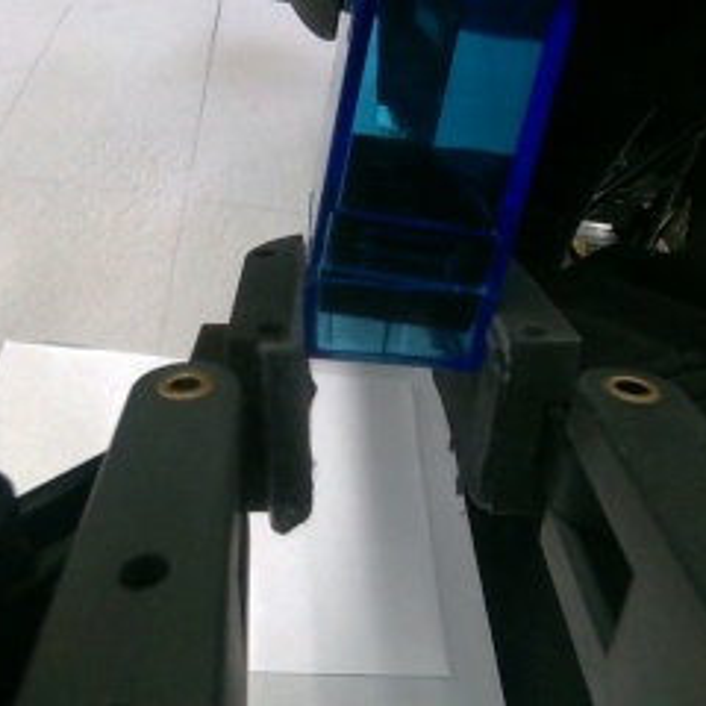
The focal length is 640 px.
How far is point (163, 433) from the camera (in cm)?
7.0
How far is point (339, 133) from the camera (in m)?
0.091
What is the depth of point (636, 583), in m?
0.061
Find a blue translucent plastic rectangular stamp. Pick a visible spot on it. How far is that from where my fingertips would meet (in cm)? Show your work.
Where the fingertips would meet: pixel (357, 325), depth: about 10.8 cm
Blue translucent plastic rectangular stamp: pixel (448, 63), depth: about 8.4 cm
Forward = object depth - fingertip depth = 8.4 - 10.8 = -2.4 cm
Right of the fingertips: about 1.1 cm
Down from the fingertips: about -3.4 cm
Straight-line distance = sqrt(forward^2 + right^2 + down^2) = sqrt((-2.4)^2 + 1.1^2 + (-3.4)^2) = 4.3 cm
